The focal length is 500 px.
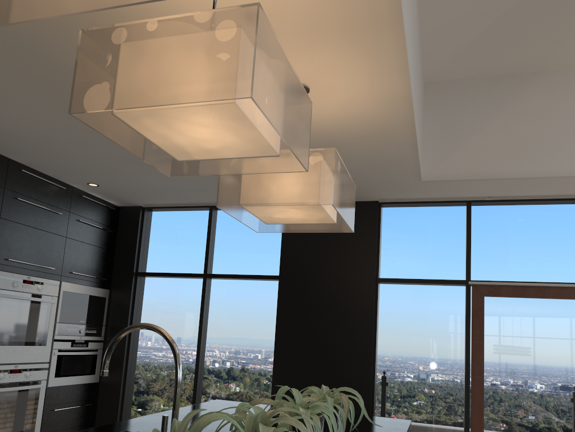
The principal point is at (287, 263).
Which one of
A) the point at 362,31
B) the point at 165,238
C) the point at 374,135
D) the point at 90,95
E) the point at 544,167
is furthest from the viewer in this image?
the point at 165,238

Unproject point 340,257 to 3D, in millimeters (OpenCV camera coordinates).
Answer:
(472, -51, 4452)

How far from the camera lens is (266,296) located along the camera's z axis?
15.4ft

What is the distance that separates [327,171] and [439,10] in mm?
1777

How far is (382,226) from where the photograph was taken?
4485 millimetres

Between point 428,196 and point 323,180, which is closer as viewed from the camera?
point 323,180

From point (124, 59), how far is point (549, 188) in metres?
3.49

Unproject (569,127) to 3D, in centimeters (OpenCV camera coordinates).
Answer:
(203, -98, 358)

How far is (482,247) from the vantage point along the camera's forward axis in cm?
421

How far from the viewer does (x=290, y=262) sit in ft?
15.0

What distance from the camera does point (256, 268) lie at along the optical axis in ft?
15.7

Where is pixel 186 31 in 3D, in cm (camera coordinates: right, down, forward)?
(-26, -61, 130)

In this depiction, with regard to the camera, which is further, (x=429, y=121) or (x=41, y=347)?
(x=41, y=347)

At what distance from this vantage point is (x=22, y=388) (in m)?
4.01

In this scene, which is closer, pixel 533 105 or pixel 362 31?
pixel 362 31

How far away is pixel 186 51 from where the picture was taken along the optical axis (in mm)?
1285

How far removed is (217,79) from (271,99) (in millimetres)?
166

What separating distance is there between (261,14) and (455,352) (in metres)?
3.51

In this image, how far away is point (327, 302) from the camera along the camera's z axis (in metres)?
4.42

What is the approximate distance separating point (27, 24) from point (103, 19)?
360 millimetres

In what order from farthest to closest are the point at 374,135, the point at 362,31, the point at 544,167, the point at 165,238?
the point at 165,238
the point at 544,167
the point at 374,135
the point at 362,31

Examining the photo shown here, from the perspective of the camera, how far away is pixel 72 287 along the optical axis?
4572mm

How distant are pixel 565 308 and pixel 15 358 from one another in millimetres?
4372
